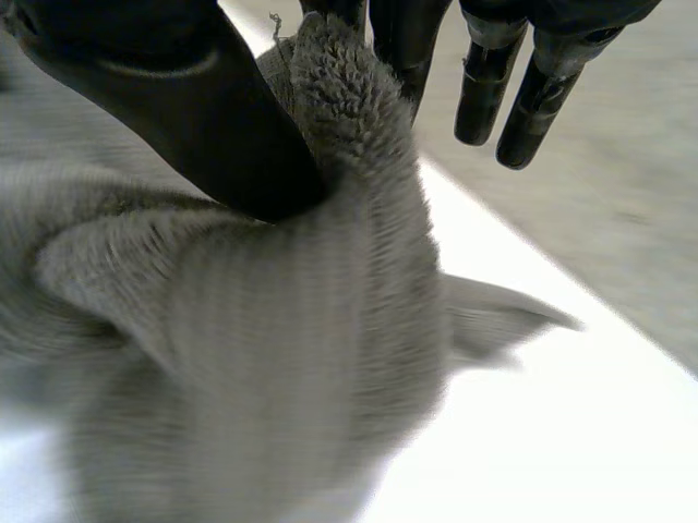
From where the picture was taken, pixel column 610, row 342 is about 520 mm away.
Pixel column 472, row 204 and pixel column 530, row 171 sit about 91 mm from each other.
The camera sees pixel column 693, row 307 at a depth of 545 mm.
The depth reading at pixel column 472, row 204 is 640 mm.
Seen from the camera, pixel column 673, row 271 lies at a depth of 548 mm.
